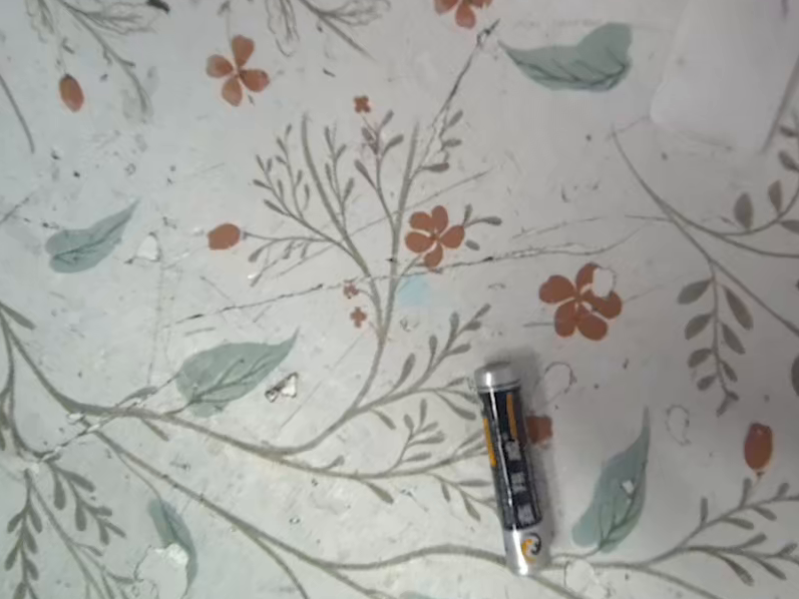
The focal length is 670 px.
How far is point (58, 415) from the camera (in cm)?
16.5
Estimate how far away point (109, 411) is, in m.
0.16
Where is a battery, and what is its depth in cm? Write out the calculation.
Position in the image: (499, 385)
Opposite edges: (494, 362), (532, 573)
Size in the image = √((532 - 494)² + (573 - 362)²) = 214 px
Actual size ≈ 4.7 cm
Depth = focal length · actual size / size in the image = 670 · 4.7 / 214 = 14.7 cm
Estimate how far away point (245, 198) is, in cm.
15.7
